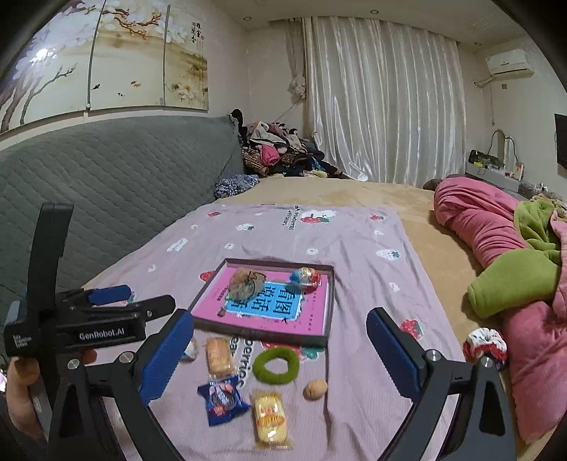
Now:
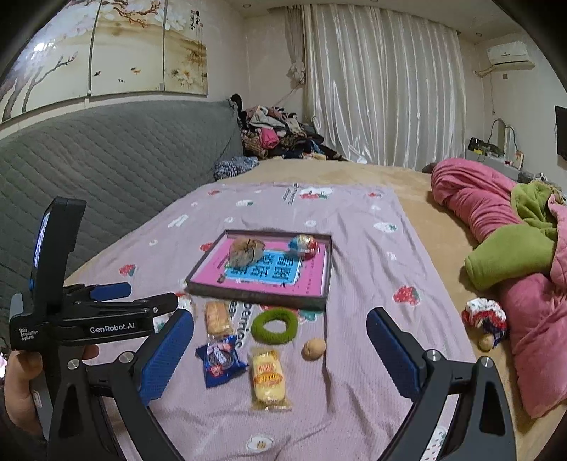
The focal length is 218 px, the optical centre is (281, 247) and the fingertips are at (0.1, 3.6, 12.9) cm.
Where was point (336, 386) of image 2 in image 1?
[337, 426]
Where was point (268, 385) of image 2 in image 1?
[270, 427]
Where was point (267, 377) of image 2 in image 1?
[269, 419]
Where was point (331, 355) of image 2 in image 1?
[333, 395]
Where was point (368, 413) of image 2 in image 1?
[366, 450]
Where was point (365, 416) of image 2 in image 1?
[364, 454]
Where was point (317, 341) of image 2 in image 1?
[319, 383]
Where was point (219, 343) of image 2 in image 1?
[221, 384]
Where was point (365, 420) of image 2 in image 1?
[364, 457]
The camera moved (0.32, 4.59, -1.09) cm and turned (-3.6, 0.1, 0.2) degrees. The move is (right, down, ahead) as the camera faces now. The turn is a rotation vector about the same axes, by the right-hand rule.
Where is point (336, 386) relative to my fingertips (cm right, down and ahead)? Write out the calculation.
Match in image 1: (337, 426)
Lens distortion: too large to triangulate
Depth: about 24.1 cm
Right of the camera: about 7.3 cm
Down from the camera: about 18.5 cm
Offset = (right, down, depth) - fingertips = (7.3, 18.5, 24.1) - (0.1, 3.6, 12.9) = (7.2, 14.9, 11.2) cm
Between the fingers? no
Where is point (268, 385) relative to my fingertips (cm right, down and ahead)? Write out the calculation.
Match in image 1: (270, 427)
Lens distortion: too large to triangulate
Depth: about 23.9 cm
Right of the camera: about -1.7 cm
Down from the camera: about 17.7 cm
Offset = (right, down, depth) - fingertips = (-1.7, 17.7, 23.9) - (0.1, 3.6, 12.9) = (-1.8, 14.1, 11.0) cm
Between the fingers? no
